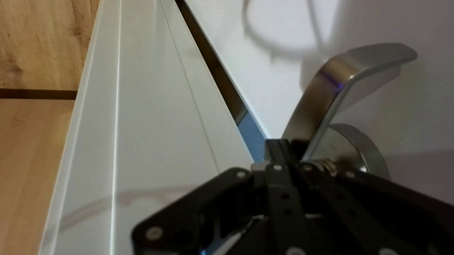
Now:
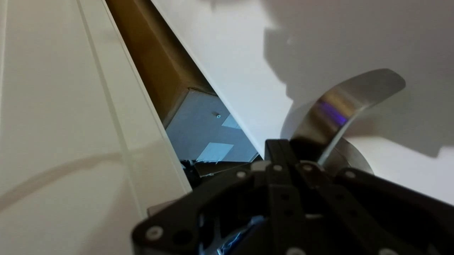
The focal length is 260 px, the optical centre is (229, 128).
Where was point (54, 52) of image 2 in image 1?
[152, 62]
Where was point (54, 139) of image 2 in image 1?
[155, 122]
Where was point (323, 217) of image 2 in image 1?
on the gripper
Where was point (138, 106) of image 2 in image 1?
[216, 105]
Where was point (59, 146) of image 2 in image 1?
[158, 127]
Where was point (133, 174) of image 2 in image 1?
[213, 155]
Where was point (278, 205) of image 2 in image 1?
on the gripper
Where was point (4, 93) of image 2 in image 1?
[120, 88]
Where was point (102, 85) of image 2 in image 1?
[188, 88]
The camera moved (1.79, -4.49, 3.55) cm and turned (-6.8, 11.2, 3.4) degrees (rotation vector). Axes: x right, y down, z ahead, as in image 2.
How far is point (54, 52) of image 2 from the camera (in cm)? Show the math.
Match in image 1: (152, 62)
Lens distortion: small
Without the rotation = (152, 62) rotated by (6.8, -11.2, -3.4) degrees = (83, 28)
Shift in x = 83 - 54 = 29 px
Pixels from centre = 83 - 229 = -146 px
Depth = (focal length * move right - pixels from centre * move ahead) / shift = (260 * 1.79 - (-146) * 3.55) / 29 = (465.4 - (-518.3)) / 29 = 983.7 / 29 = 33.9 cm
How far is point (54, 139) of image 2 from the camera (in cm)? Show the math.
Match in image 1: (155, 122)
Lens distortion: small
Without the rotation = (155, 122) rotated by (6.8, -11.2, -3.4) degrees = (94, 95)
Shift in y = 95 - 139 = -44 px
Pixels from centre = 95 - 128 = -33 px
Depth = (focal length * move down - pixels from centre * move ahead) / shift = (260 * (-4.49) - (-33) * 3.55) / (-44) = (-1167.4 - (-117.15)) / (-44) = -1050.25 / (-44) = 23.9 cm
